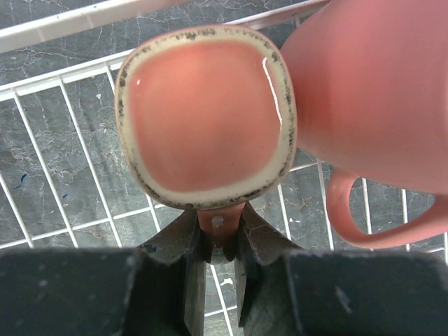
Question: Consider two statements: the orange mug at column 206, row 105 is to the right of the handle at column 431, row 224, and the orange mug is to the left of the handle. Which statement holds, the first claim or the second claim? Answer in JSON.
Answer: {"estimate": "the second claim"}

Question: If the camera image were accidentally flipped horizontally twice, which side of the gripper would the handle be on, left or right? Answer in JSON.
Answer: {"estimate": "right"}

